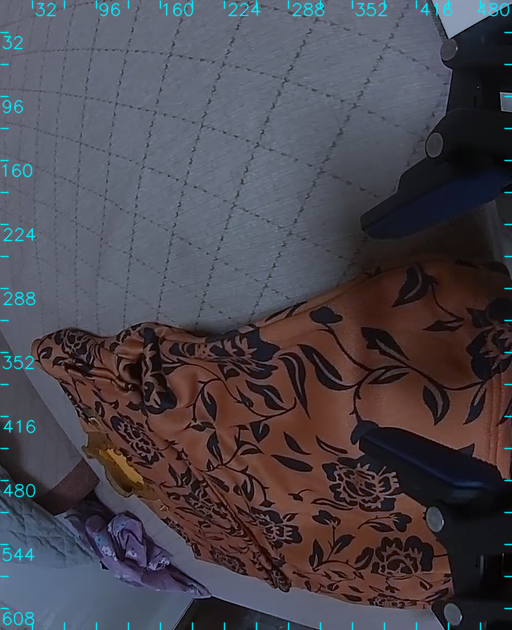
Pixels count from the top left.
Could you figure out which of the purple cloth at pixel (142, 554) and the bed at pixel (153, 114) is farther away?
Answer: purple cloth
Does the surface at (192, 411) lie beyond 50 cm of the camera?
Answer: no
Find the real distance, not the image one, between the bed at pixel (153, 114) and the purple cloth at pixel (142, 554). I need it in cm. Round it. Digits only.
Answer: 80
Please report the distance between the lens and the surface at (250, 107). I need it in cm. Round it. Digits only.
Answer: 15
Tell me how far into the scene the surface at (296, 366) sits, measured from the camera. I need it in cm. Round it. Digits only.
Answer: 19
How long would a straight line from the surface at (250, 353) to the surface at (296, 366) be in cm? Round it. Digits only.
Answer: 3
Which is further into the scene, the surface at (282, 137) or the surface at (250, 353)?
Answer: surface at (250, 353)
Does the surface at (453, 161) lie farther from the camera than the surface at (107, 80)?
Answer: no
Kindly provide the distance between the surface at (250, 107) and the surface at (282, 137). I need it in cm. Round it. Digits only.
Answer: 2
